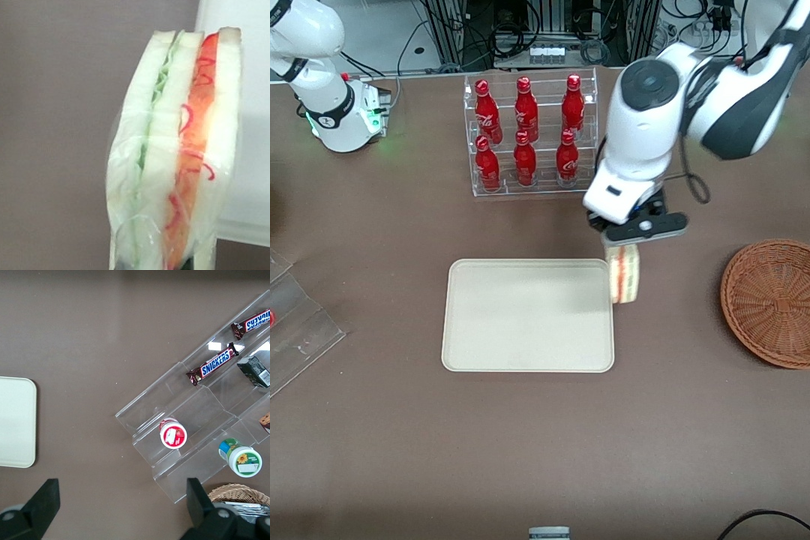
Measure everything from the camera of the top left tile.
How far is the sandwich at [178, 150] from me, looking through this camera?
Approx. 147 mm

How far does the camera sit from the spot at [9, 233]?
Approx. 450 mm

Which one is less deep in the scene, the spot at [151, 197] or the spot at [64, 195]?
The spot at [151, 197]

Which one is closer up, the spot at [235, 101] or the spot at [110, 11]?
The spot at [235, 101]

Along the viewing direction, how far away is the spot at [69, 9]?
Approx. 418 mm

